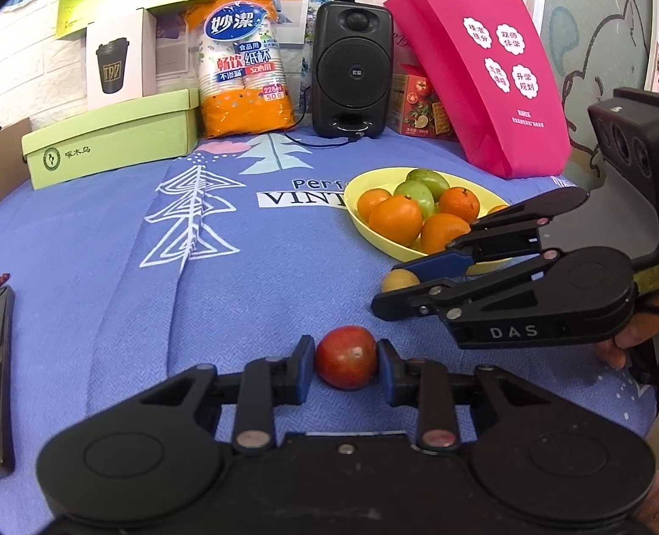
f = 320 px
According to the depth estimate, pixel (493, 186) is 39.0 cm from the camera.
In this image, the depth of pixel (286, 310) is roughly 19.0 cm.
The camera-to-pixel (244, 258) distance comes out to 22.6 cm.
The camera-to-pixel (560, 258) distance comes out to 12.2 cm.
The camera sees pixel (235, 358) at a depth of 15.8 cm.
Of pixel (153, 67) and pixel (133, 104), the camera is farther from pixel (153, 67).
